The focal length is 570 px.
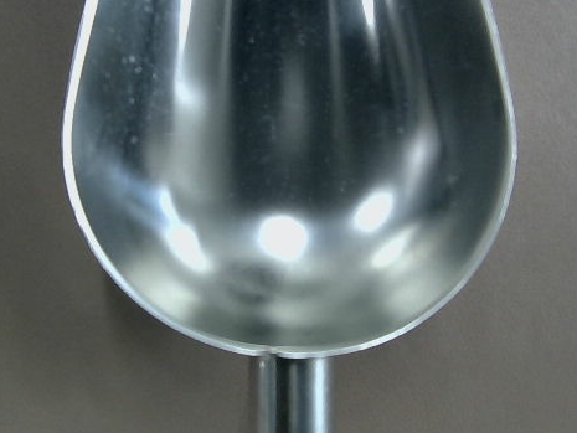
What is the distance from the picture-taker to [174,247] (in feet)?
0.463

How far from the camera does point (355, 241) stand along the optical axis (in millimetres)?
151

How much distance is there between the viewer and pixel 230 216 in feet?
0.485

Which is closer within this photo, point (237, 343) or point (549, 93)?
point (237, 343)

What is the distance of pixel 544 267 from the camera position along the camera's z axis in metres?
0.173

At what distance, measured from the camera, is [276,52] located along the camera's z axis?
0.153 metres

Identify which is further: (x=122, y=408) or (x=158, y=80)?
(x=122, y=408)

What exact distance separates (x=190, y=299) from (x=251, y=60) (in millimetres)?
65

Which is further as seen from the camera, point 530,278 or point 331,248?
point 530,278

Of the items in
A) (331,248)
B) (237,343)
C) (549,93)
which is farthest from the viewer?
(549,93)

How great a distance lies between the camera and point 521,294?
0.173 meters

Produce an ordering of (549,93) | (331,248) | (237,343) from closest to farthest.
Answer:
(237,343), (331,248), (549,93)

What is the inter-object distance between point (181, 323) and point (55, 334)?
0.188 ft

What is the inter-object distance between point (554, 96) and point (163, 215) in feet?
0.389

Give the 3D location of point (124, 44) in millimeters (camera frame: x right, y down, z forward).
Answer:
(-40, -42, 138)

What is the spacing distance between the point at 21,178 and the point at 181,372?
7.3 centimetres

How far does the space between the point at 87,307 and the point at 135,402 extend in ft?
0.103

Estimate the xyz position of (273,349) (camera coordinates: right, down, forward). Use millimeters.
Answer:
(-3, 30, 132)

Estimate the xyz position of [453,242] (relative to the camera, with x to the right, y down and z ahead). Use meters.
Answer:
(0.043, 0.007, 0.151)

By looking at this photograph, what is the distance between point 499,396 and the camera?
175mm

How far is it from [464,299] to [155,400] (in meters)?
0.096

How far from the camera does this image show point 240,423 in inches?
6.72

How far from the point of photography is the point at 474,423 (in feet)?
0.574
